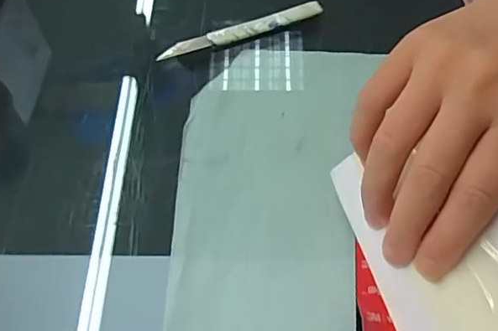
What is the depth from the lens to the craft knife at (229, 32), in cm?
32.3
